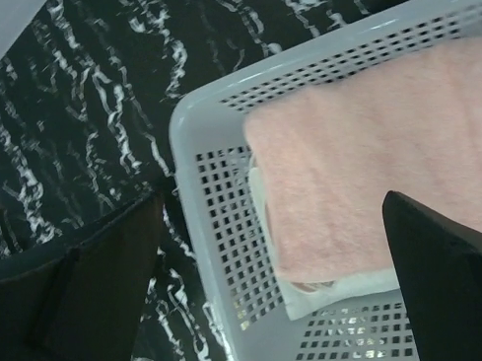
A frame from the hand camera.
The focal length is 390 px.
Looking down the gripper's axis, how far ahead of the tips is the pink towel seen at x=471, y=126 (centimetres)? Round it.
12
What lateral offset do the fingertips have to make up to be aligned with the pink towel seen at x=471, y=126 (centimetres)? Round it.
right 15
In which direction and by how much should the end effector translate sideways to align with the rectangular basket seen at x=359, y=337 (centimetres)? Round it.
right 7
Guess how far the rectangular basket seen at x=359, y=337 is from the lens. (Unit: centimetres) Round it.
33
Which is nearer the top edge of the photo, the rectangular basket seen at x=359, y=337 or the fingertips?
the fingertips
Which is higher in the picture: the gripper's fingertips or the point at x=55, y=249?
the gripper's fingertips
